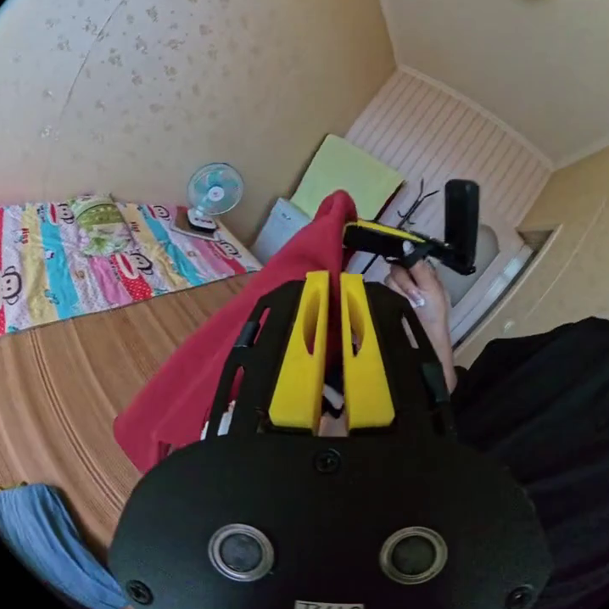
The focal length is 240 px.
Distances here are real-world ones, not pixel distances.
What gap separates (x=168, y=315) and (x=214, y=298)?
28.0 centimetres

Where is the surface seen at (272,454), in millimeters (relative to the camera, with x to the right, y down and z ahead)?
(-9, 37, 53)

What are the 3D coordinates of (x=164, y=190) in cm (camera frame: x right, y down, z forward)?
(-104.2, -77.4, 144.9)

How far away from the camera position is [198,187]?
1.40 metres

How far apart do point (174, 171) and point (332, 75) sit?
1.61m

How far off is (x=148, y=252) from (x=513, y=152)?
3286 millimetres

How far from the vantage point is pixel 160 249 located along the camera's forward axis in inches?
49.31

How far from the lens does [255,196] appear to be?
2.15m

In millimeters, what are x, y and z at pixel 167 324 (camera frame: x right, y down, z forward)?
(-593, 97, 956)

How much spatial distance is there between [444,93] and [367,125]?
966 mm

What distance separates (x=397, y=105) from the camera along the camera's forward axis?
1876 millimetres

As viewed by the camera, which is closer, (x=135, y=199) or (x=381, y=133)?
(x=135, y=199)

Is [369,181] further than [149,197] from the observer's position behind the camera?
Yes

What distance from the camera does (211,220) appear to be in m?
1.69

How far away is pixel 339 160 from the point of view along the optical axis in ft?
6.96

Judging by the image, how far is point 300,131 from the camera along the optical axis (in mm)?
1867

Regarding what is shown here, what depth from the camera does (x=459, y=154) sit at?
177.8cm

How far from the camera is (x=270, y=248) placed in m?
2.51

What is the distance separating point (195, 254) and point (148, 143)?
2.579 ft

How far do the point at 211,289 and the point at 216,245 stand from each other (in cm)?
47.3

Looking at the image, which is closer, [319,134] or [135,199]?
[135,199]
